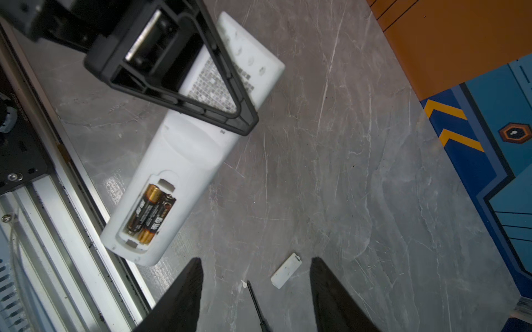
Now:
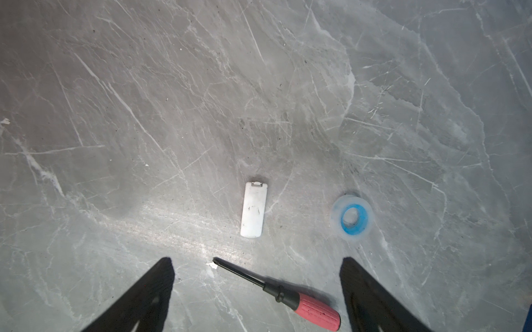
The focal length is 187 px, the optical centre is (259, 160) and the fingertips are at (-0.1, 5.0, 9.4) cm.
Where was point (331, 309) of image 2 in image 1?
out of view
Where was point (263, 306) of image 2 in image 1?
out of view
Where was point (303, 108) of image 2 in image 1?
[338, 237]
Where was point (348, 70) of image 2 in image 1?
[368, 236]
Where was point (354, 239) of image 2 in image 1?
out of view
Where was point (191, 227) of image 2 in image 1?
[250, 252]
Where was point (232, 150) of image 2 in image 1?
[295, 229]
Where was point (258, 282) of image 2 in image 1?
[260, 317]
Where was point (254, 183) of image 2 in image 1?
[297, 256]
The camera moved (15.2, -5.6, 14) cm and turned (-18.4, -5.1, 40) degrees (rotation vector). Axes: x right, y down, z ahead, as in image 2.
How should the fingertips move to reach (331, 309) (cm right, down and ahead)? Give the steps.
Match in image 1: out of view, so can't triangulate
Depth by eye ≈ 22.2 cm
Right of the camera ≈ 8.6 cm
Down from the camera ≈ 16.6 cm
Offset = (right, down, depth) - fingertips = (8.6, 16.6, 22.2) - (-0.1, 5.0, 9.4) = (8.7, 11.6, 12.8) cm
If I closed now, would that point be between the fingertips? no
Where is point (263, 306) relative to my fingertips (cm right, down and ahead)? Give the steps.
Match in image 1: out of view, so can't triangulate
Depth by eye ≈ 22.4 cm
Right of the camera ≈ 0.5 cm
Down from the camera ≈ 16.4 cm
Offset = (right, down, depth) - fingertips = (0.5, 16.4, 22.4) - (-0.1, 5.0, 9.4) = (0.6, 11.4, 13.0) cm
If I closed now, would that point be between the fingertips? no
